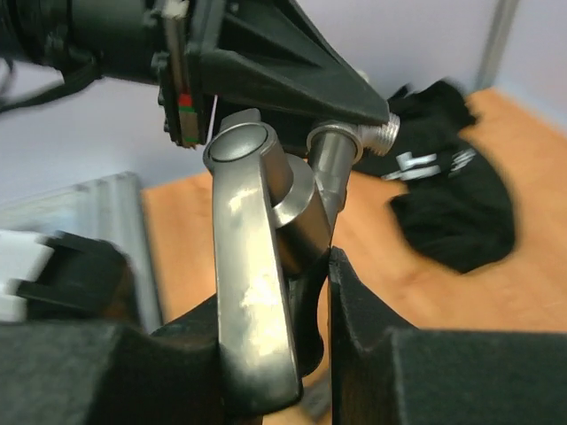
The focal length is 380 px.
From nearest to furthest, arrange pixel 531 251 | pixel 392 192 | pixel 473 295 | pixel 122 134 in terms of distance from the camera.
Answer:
pixel 473 295
pixel 531 251
pixel 392 192
pixel 122 134

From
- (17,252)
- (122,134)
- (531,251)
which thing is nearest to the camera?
(17,252)

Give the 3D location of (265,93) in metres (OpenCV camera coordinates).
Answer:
(-0.007, -0.048, 0.153)

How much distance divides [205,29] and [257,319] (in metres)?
0.12

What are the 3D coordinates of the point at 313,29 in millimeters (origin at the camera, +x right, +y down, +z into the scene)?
(14, -83, 172)

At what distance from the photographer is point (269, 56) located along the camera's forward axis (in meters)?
0.16

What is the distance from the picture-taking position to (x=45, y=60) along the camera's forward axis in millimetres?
176

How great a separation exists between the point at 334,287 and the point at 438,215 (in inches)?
17.12

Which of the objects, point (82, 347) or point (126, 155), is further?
point (126, 155)

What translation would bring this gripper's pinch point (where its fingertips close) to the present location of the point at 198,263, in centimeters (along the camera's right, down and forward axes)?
(-11.7, 4.8, 36.0)

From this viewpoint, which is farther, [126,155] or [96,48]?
[126,155]

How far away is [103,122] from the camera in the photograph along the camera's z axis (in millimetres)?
589

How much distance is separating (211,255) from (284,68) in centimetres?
38.7

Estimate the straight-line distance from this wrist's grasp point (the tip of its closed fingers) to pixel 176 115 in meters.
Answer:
0.08

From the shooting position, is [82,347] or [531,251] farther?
[531,251]

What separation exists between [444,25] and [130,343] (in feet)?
2.57

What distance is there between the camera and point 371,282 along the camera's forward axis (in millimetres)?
460

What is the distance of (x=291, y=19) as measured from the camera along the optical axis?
0.569 feet

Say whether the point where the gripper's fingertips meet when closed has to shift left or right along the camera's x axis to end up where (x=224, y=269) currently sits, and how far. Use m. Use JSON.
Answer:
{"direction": "left", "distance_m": 0.019}

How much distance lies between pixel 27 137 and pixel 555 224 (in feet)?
2.45

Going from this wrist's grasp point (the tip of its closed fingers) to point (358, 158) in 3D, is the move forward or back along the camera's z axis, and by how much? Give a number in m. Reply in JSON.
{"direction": "forward", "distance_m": 0.023}

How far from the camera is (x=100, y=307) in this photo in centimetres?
33.3

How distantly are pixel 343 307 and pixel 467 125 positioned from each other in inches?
26.61

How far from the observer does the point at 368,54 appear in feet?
2.15

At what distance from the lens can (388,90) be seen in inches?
28.28

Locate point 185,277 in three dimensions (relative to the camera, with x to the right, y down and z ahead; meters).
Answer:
(-0.123, 0.082, 0.495)

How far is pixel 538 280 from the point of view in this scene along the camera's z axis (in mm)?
435
